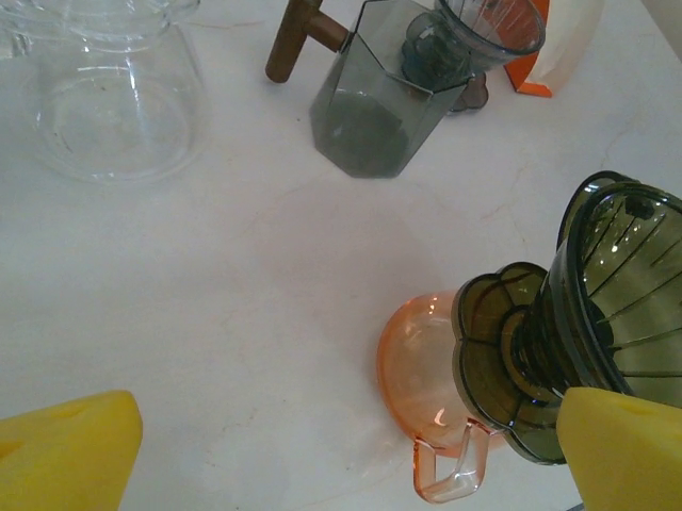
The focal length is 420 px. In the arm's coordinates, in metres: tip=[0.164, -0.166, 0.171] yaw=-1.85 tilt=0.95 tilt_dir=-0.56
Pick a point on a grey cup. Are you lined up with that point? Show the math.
Grey cup: pixel (368, 101)
Spot straight below the gripper: (246, 437)
Gap right in the image ≈ 0.051 m
Gap up in the image ≈ 0.197 m
Image right, in the arm's axes = (cos(yaw), sin(yaw)) = (cos(-1.85), sin(-1.85)) = (-0.276, -0.961)
Image up, in the arm's axes = (-sin(yaw), cos(yaw)) = (0.961, -0.276)
Move = gap right * image right + gap up * image up = 0.051 * (-0.276, -0.961) + 0.197 * (0.961, -0.276) = (0.175, -0.103) m
Target = tip + move = (0.164, -0.166) + (0.175, -0.103) = (0.339, -0.269) m
Length of the move = sqrt(0.175^2 + (-0.103)^2) = 0.203 m
Lined up (within 0.02 m)? 0.203 >= 0.02, so no
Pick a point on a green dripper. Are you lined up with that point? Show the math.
Green dripper: pixel (613, 310)
Spot straight below the gripper: (246, 437)
Gap right in the image ≈ 0.142 m
Gap up in the image ≈ 0.048 m
Image right, in the arm's axes = (cos(yaw), sin(yaw)) = (cos(-1.85), sin(-1.85)) = (-0.276, -0.961)
Image up, in the arm's axes = (-sin(yaw), cos(yaw)) = (0.961, -0.276)
Move = gap right * image right + gap up * image up = 0.142 * (-0.276, -0.961) + 0.048 * (0.961, -0.276) = (0.007, -0.150) m
Target = tip + move = (0.164, -0.166) + (0.007, -0.150) = (0.171, -0.316) m
Length of the move = sqrt(0.007^2 + (-0.150)^2) = 0.150 m
Lined up (within 0.02 m)? 0.150 >= 0.02, so no
